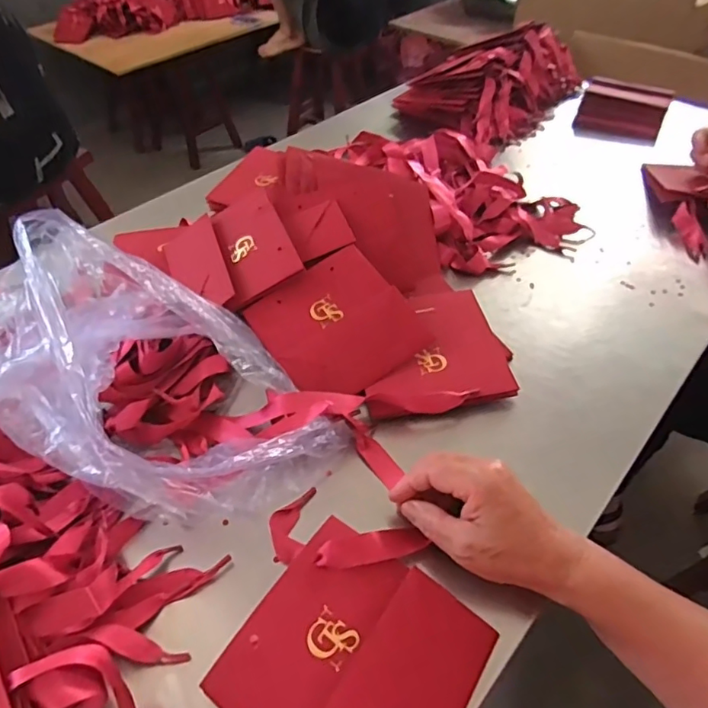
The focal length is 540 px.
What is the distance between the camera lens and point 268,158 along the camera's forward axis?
0.715 meters

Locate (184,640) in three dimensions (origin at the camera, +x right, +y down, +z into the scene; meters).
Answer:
(-0.129, 0.216, 0.418)

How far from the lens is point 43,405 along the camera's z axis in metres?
0.430

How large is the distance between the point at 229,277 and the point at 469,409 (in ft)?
0.909

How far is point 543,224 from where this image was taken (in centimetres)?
70.1

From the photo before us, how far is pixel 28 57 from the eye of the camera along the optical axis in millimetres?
1236

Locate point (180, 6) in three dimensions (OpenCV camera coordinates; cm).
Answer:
(-79.2, -158.3, 233.8)

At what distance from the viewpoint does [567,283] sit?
2.080 ft

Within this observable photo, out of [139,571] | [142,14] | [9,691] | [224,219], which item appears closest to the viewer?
[9,691]

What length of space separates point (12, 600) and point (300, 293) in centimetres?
34.6

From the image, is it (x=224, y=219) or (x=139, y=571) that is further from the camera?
(x=224, y=219)

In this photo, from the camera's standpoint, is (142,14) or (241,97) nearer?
(142,14)

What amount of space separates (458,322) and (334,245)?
0.507 feet

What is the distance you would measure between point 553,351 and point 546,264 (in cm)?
15.1

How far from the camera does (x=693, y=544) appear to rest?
4.323 ft

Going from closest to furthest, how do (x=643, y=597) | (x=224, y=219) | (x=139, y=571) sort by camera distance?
1. (x=643, y=597)
2. (x=139, y=571)
3. (x=224, y=219)

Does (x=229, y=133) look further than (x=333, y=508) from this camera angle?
Yes

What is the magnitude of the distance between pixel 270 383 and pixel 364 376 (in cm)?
9.1

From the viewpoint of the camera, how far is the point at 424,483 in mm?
405

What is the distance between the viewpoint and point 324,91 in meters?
2.386

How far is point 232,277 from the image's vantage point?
565 mm

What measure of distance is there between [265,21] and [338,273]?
7.388 ft

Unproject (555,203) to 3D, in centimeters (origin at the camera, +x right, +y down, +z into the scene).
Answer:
(28.4, -21.4, 75.5)
